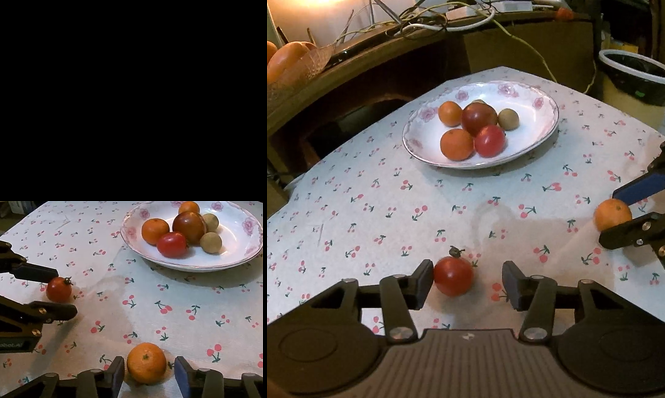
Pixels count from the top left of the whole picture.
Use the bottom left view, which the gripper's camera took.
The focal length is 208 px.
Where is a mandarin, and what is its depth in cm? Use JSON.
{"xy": [146, 363], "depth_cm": 13.3}
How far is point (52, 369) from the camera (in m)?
0.172
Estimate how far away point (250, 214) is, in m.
0.242
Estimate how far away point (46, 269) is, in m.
0.199
